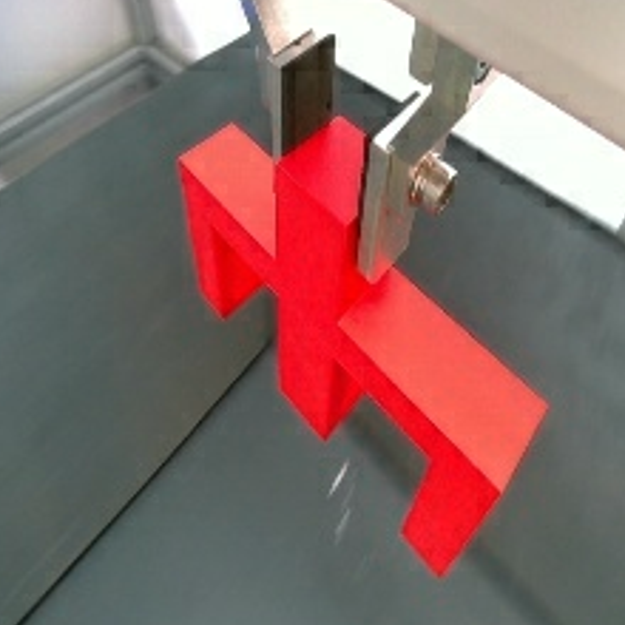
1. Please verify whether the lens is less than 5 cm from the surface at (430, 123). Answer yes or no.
no
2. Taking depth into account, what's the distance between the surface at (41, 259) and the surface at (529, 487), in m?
Close to 0.39 m.
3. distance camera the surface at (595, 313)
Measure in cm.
Maybe 32 cm.
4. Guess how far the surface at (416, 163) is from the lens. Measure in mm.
It's about 113 mm away.
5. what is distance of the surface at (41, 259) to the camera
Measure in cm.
33 cm or so.
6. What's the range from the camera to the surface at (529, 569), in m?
Around 0.33 m.
